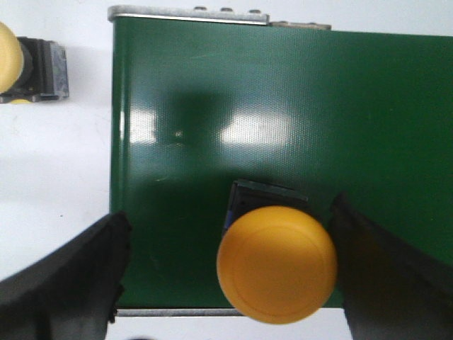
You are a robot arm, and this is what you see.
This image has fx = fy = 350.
If I'm looking through this camera, how far away is the yellow button near (277, 256)? Answer: 11.1 cm
Quick check: width of the yellow button near (277, 256)? Answer: 3.9 cm
